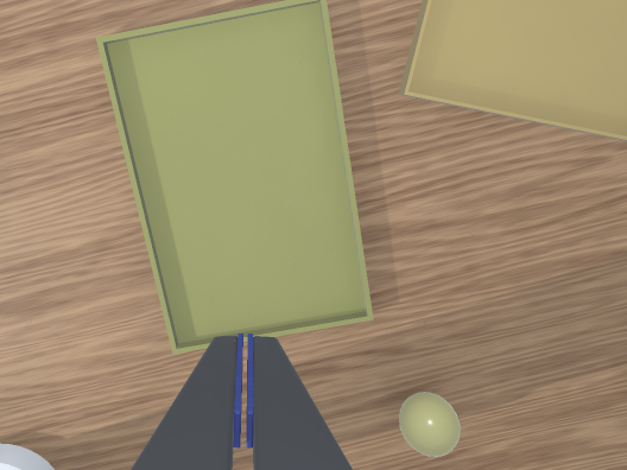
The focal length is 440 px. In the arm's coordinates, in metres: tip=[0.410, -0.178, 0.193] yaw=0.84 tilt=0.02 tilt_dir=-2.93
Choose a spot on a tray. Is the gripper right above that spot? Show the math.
Tray: at (241, 171)
Going straight down, the gripper lands at: (252, 184)
Offset right in the image ≈ -0.008 m
Offset up in the image ≈ 0.009 m
Image right, in the arm's axes = (cos(yaw), sin(yaw)) = (cos(0.84), sin(0.84)) = (0.667, 0.745)
Image up, in the arm's axes = (-sin(yaw), cos(yaw)) = (-0.745, 0.667)
Move = offset right * image right + offset up * image up = -0.008 * (0.667, 0.745) + 0.009 * (-0.745, 0.667) = (-0.012, 0.000) m
Goal = tip + move = (0.410, -0.178) + (-0.012, 0.000) = (0.398, -0.178) m
Length of the move = sqrt((-0.012)^2 + 0.000^2) = 0.012 m
Lined up (within 0.02 m)? 0.012 < 0.02, so yes
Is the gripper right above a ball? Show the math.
Ball: at (429, 424)
Going straight down, the gripper lands at: (252, 184)
Offset right in the image ≈ 0.120 m
Offset up in the image ≈ -0.153 m
Image right, in the arm's axes = (cos(yaw), sin(yaw)) = (cos(0.84), sin(0.84)) = (0.667, 0.745)
Image up, in the arm's axes = (-sin(yaw), cos(yaw)) = (-0.745, 0.667)
Move = offset right * image right + offset up * image up = 0.120 * (0.667, 0.745) + (-0.153) * (-0.745, 0.667) = (0.194, -0.013) m
Goal = tip + move = (0.410, -0.178) + (0.194, -0.013) = (0.604, -0.191) m
Length of the move = sqrt(0.194^2 + (-0.013)^2) = 0.194 m
Lined up (within 0.02 m)? 0.194 >= 0.02, so no
